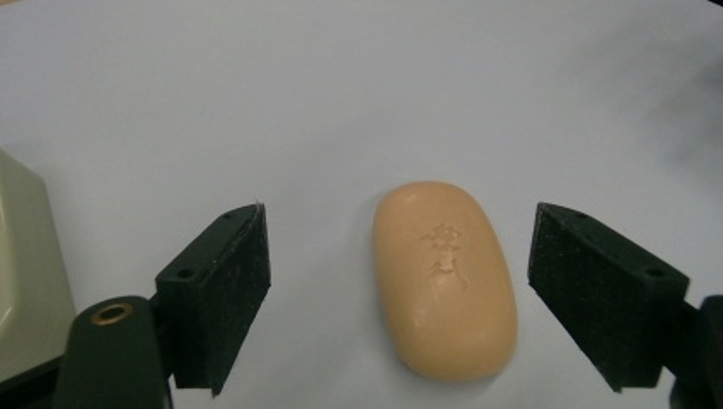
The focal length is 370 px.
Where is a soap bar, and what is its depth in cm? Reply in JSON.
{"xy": [442, 276], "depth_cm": 15.0}
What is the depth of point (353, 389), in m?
0.150
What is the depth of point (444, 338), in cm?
14.1
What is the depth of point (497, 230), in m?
0.192
